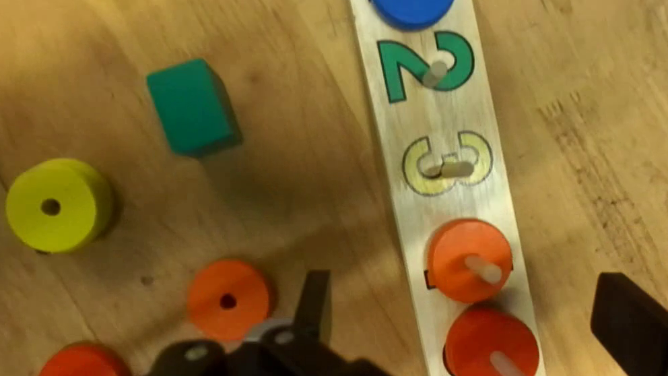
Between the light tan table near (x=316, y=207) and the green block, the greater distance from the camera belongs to the light tan table.
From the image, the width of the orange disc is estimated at 3.8 centimeters.
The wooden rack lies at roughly 22.0 centimeters from the camera.
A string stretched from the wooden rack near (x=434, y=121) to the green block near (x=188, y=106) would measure 10.3 centimeters.
